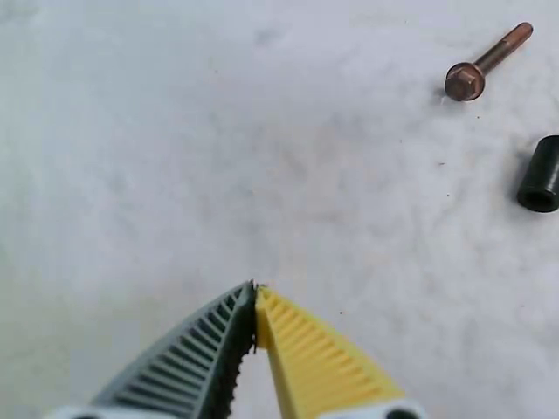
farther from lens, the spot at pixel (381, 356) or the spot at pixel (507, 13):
The spot at pixel (507, 13)
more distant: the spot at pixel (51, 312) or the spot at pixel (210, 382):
The spot at pixel (51, 312)
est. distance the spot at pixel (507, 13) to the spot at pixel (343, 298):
20 cm
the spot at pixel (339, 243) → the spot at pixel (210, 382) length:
10 cm
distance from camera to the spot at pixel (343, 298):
16 cm
